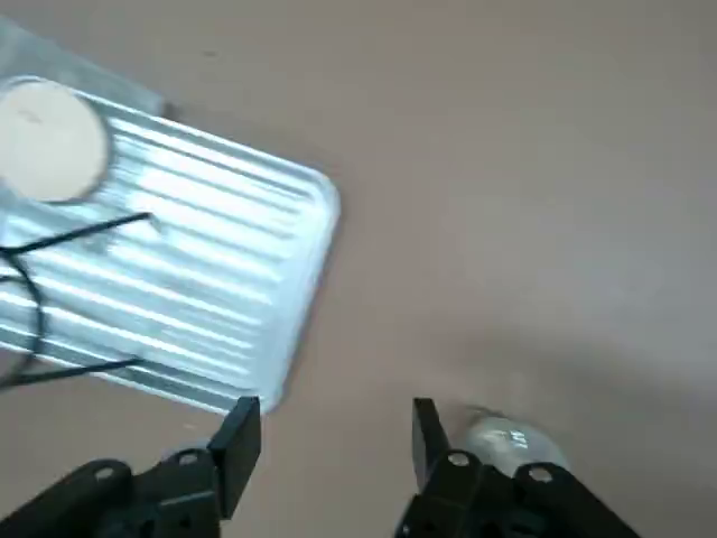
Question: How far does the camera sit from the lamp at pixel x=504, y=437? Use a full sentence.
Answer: From the lens, the lamp at pixel x=504, y=437 is about 34 cm away.

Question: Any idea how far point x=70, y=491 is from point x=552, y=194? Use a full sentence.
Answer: The straight-line distance between point x=70, y=491 and point x=552, y=194 is 35 cm.

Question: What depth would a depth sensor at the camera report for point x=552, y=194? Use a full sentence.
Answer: The picture puts point x=552, y=194 at a depth of 34 cm.

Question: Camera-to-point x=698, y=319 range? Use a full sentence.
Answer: Looking through the camera, point x=698, y=319 is about 35 cm away.

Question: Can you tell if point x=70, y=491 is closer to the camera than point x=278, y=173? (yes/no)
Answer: yes

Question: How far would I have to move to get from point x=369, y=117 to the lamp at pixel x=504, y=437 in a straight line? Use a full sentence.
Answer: As the crow flies, point x=369, y=117 to the lamp at pixel x=504, y=437 is 27 cm.

